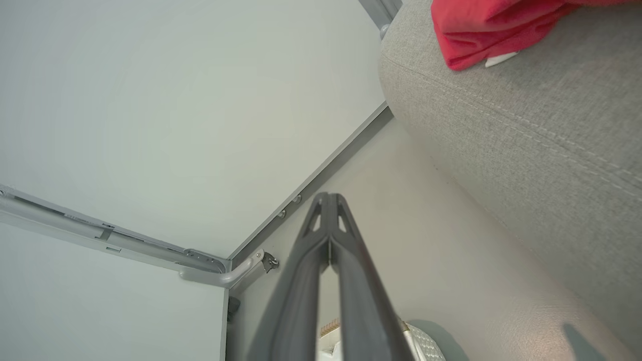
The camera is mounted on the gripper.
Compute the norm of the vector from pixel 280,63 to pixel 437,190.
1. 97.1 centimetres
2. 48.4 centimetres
2
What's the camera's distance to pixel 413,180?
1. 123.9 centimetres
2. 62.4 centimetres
2
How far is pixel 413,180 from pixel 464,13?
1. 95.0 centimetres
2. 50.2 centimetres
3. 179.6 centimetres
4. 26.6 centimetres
2
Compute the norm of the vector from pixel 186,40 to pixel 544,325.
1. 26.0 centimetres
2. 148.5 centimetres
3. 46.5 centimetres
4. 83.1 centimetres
4
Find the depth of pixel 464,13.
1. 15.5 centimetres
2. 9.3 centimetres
1
